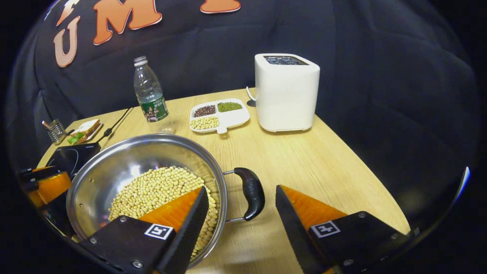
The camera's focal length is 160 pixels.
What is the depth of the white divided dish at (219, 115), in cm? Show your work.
True size ≈ 15.6 cm
Edges: (189, 122), (248, 112)
Apparent size = √((248 - 189)² + (122 - 112)²) = 60 px
Depth = focal length · true size / apparent size = 160 · 15.6 / 60 = 41.6 cm
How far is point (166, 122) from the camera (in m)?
0.356
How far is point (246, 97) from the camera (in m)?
0.534
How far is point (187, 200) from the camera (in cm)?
11.4
